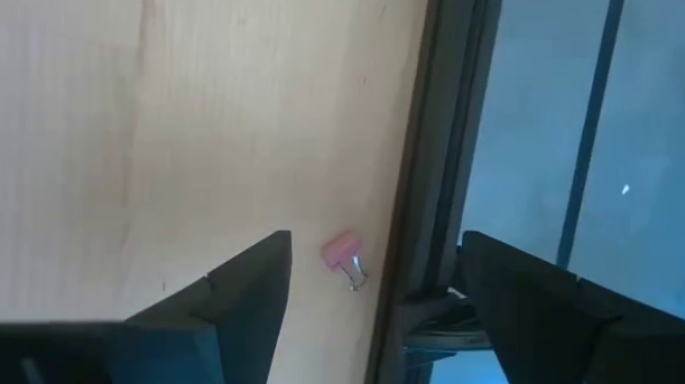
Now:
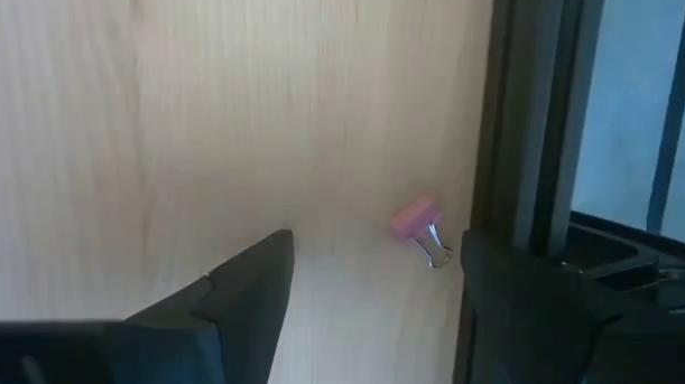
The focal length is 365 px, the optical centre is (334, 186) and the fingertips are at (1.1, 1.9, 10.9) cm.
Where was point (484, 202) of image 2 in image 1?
[395, 241]
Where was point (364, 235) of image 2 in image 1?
[300, 261]
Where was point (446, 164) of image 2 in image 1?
[369, 210]
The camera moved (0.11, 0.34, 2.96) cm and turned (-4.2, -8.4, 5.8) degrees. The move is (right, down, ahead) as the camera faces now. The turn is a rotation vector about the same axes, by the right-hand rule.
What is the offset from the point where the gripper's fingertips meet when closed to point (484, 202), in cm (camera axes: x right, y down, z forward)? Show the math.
Same point in image 1: (395, 241)
Lens distortion: small
Without the rotation = (395, 241) rotated by (4.2, 8.4, -5.8) degrees = (455, 206)
Parallax in x = 455 - 484 = -29 px
Pixels from centre = 455 - 334 = 121 px
Depth = (focal length · move right - pixels from centre · move ahead) / parallax = (365 · 0.11 - 121 · 2.96) / (-29) = (40.15 - 358.16) / (-29) = -318.01 / (-29) = 11.0 cm
Right of the camera = (x - centre x) · depth / focal length = (484 - 334) · 11.0 / 365 = 4.5 cm
Down from the camera = (y - centre y) · depth / focal length = (202 - 186) · 11.0 / 365 = 0.5 cm
From the fingertips = (right, down, depth) - fingertips = (4.5, 0.5, 11.0) - (1.1, 1.9, 10.9) = (3.4, -1.4, 0.1) cm
Between the fingers? maybe
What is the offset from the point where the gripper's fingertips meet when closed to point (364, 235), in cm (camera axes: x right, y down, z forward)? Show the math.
Same point in image 1: (300, 261)
Lens distortion: small
Without the rotation = (300, 261) rotated by (4.2, 8.4, -5.8) degrees = (360, 234)
Parallax in x = 360 - 364 = -4 px, too small to triangulate
Depth ≈ 10.9 cm
Right of the camera = (x - centre x) · depth / focal length = (364 - 334) · 10.9 / 365 = 0.9 cm
Down from the camera = (y - centre y) · depth / focal length = (235 - 186) · 10.9 / 365 = 1.5 cm
From the fingertips = (right, down, depth) - fingertips = (0.9, 1.5, 10.9) - (1.1, 1.9, 10.9) = (-0.2, -0.4, 0.0) cm
Between the fingers? yes
